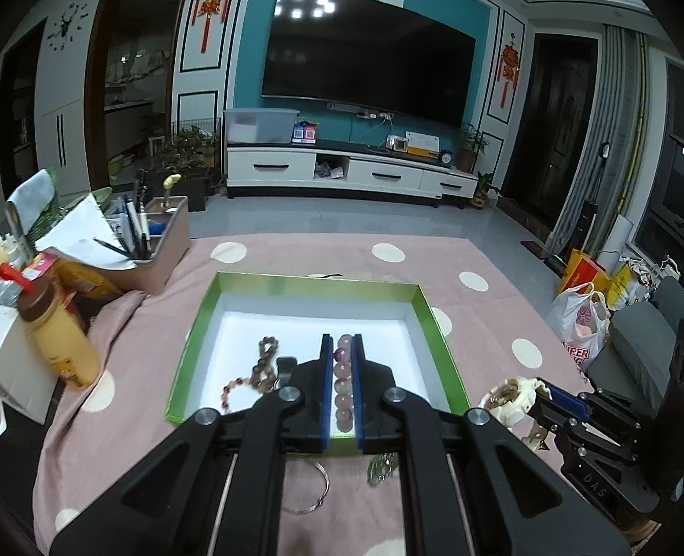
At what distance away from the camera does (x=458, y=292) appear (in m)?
0.49

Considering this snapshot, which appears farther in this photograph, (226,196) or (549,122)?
(549,122)

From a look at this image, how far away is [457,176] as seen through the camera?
2.01 m

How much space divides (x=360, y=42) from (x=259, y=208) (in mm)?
1456

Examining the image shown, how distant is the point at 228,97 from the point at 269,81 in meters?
0.32

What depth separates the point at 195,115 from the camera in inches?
59.55

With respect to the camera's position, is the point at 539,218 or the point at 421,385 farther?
the point at 539,218

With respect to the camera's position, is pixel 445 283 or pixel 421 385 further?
pixel 445 283

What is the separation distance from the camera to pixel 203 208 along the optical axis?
5.065ft

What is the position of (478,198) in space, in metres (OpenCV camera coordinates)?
(1.331, -0.767, 2.324)

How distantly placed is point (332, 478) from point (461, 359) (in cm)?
24.7

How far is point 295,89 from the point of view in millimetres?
1568

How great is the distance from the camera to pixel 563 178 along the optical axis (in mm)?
2016

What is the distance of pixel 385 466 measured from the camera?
0.726 feet

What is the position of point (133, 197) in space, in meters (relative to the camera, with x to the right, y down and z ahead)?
(-0.372, -0.141, 0.360)

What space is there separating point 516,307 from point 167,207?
0.71m

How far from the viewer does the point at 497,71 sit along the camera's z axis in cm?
166.3

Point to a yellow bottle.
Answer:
[59,346]

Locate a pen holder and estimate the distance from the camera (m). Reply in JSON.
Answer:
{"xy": [158, 254], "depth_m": 0.348}
